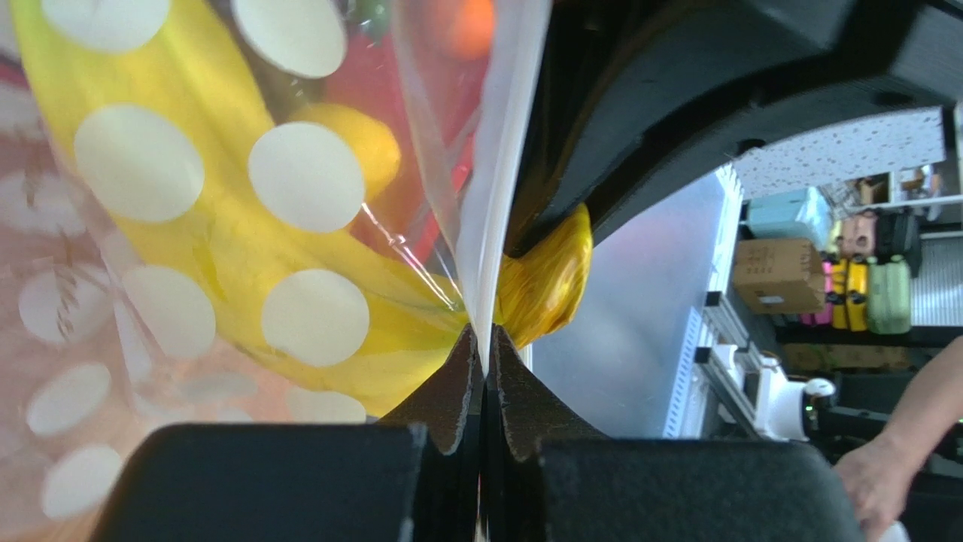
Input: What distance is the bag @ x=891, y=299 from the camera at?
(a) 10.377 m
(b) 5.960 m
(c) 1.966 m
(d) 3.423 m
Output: d
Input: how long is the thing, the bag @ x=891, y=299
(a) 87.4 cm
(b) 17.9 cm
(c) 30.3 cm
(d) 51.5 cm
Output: d
